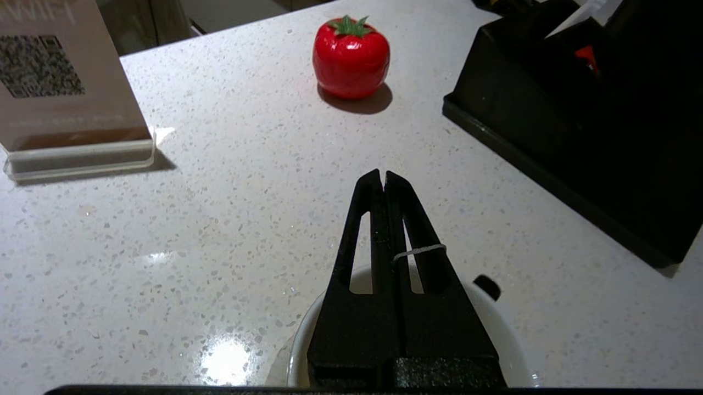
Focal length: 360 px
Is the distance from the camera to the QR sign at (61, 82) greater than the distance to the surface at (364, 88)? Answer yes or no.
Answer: No
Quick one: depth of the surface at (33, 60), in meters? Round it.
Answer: 0.23 m
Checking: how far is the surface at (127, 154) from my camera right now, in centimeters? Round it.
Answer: 28 cm
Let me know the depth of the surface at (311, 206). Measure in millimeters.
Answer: 286 mm
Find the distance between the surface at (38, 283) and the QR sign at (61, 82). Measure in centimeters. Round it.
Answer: 13 cm
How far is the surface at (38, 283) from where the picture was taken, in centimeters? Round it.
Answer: 22 cm
